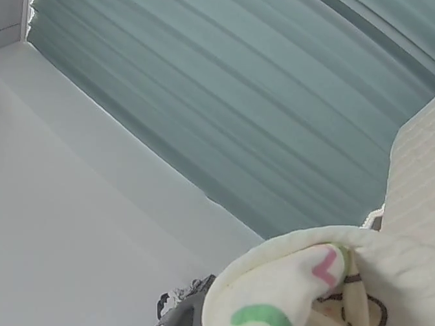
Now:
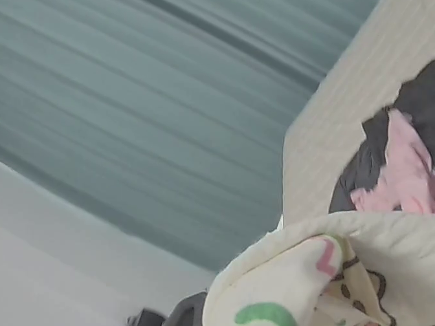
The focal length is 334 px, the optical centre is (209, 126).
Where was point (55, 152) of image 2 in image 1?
[157, 106]
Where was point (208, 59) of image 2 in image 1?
[329, 37]
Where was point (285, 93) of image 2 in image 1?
[405, 89]
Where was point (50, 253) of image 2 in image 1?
[135, 201]
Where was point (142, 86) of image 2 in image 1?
[256, 55]
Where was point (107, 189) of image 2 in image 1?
[202, 150]
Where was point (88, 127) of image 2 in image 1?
[194, 87]
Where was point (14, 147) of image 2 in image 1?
[118, 95]
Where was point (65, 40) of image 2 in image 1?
out of view
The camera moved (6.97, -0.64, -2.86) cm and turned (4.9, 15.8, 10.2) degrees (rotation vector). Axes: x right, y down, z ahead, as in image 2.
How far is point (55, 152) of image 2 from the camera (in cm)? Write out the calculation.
In image 1: (157, 106)
Lens distortion: too large to triangulate
Estimated depth ~ 206.2 cm
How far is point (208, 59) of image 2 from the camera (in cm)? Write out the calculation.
In image 1: (329, 37)
Lens distortion: too large to triangulate
Estimated depth ~ 161.5 cm
